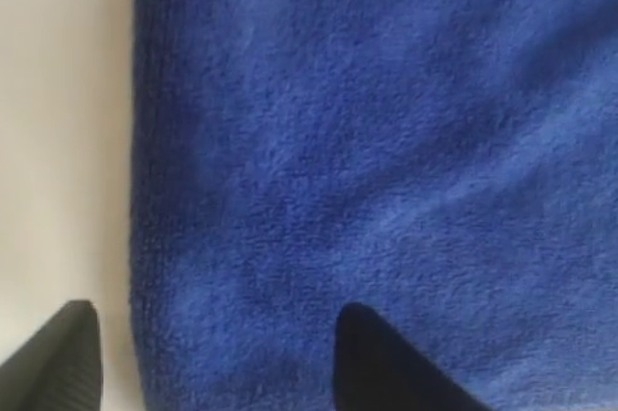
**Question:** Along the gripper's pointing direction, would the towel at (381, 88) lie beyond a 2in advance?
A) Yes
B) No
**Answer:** B

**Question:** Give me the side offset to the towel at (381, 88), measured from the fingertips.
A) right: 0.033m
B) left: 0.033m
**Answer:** A

